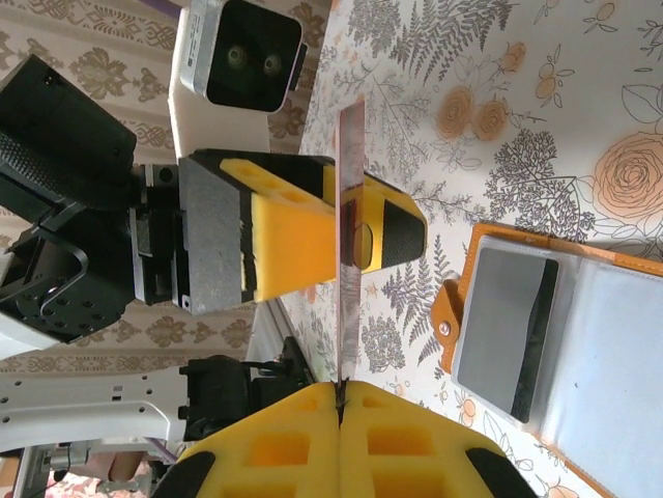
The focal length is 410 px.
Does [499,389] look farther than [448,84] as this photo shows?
No

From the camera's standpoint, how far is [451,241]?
293 millimetres

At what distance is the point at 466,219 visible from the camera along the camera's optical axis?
0.281 metres

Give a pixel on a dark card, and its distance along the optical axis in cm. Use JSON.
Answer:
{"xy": [534, 332], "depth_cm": 20.8}

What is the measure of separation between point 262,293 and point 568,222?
0.170 m

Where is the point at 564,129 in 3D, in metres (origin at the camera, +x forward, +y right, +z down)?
(0.218, 0.125, -0.065)

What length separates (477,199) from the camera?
27.3 centimetres

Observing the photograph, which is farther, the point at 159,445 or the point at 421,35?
the point at 159,445

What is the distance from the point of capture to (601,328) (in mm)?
178

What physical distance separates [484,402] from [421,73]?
26.8cm

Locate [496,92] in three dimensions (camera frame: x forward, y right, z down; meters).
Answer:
(0.266, 0.107, -0.103)

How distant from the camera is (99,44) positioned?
0.550 m

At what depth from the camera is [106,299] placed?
0.811 feet

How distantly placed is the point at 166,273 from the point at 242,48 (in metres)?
0.098

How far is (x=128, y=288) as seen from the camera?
247mm

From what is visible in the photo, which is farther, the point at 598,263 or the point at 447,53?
the point at 447,53

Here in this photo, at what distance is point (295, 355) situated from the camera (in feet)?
1.764

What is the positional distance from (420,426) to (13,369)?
2.667 feet
